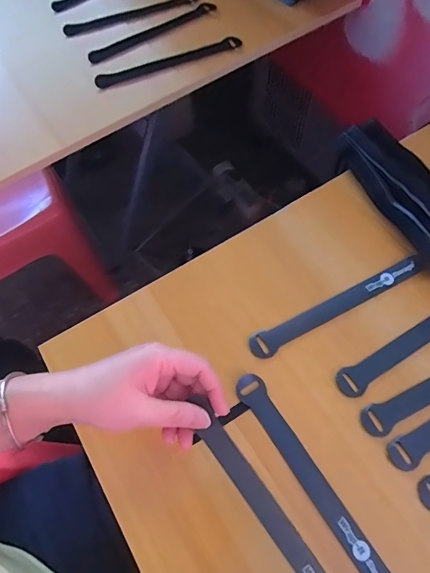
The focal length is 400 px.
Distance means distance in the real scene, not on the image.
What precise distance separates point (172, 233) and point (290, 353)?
0.608m

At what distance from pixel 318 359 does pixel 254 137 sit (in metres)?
0.885

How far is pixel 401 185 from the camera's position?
1.421ft

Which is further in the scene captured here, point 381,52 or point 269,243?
point 381,52

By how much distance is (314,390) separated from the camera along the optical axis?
36.0cm

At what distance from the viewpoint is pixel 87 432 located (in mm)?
310

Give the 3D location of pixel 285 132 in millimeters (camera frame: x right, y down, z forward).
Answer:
(194, -426, 1111)

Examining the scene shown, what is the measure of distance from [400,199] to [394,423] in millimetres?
235

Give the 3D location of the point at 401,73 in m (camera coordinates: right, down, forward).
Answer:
(0.298, -0.342, 0.650)

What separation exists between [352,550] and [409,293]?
0.788ft

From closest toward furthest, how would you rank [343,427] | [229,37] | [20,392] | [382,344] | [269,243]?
[20,392], [343,427], [382,344], [269,243], [229,37]

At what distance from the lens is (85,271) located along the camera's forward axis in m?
0.818

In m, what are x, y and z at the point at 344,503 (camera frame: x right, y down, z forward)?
(0.104, 0.174, 0.319)

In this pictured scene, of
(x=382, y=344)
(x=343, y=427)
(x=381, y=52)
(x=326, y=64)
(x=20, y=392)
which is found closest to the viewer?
(x=20, y=392)

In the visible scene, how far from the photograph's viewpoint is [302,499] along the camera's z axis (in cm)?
31.8

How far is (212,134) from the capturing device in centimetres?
107.1

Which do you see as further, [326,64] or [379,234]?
[326,64]

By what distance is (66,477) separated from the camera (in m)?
0.394

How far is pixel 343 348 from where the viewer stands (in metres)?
0.378

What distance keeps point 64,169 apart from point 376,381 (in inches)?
38.13

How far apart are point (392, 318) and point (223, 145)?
83.8cm

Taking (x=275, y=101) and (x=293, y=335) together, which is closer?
(x=293, y=335)

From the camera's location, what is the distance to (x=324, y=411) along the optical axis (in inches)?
13.91
